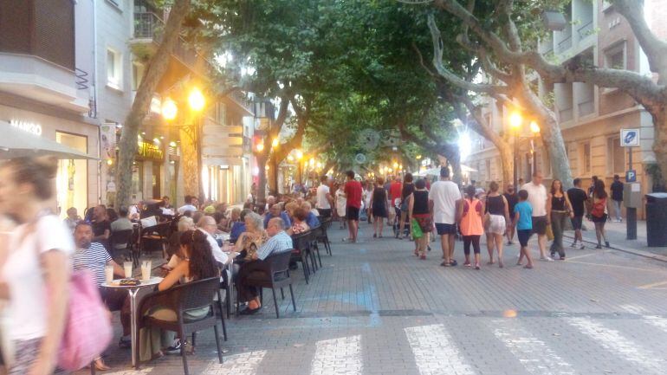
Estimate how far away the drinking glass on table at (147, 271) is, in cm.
693.0
